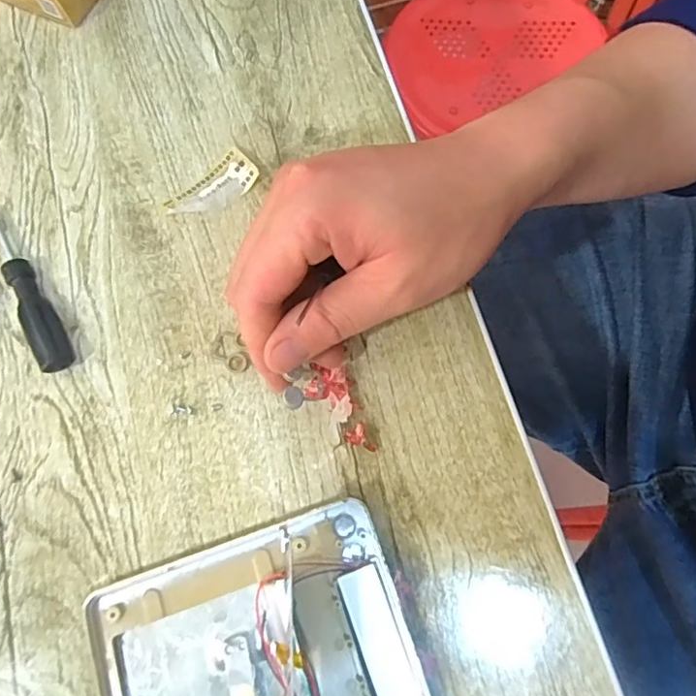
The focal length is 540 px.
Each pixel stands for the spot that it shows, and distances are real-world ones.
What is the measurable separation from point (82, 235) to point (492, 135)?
0.705 ft

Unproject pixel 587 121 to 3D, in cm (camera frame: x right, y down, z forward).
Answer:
(10.6, -10.1, 23.2)

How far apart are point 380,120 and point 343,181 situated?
0.394ft

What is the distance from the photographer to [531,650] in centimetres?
23.2

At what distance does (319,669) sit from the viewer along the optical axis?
0.752 feet

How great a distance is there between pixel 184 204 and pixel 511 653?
25.6 cm

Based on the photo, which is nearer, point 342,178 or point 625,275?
point 342,178

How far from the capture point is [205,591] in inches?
9.44

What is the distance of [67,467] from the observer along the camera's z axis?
25.8 cm

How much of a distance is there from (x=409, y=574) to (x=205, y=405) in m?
0.120

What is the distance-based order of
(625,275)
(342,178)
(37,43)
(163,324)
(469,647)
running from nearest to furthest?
(342,178) → (469,647) → (163,324) → (37,43) → (625,275)

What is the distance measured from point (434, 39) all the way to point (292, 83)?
18.43 inches

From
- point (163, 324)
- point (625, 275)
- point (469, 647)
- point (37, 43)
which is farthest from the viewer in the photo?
point (625, 275)

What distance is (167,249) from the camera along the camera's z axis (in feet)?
0.923

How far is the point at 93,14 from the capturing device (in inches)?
12.52

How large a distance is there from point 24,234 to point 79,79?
0.101 metres

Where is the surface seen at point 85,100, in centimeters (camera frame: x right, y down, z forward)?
(-15.3, -14.5, 30.4)

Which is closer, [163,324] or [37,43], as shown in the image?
[163,324]

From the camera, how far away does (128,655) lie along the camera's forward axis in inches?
9.39

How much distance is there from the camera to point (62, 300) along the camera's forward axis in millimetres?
277

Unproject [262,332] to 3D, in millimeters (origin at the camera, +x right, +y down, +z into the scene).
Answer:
(-35, -7, 219)

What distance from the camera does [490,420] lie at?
0.254 metres

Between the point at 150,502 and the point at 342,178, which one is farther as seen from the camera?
the point at 150,502
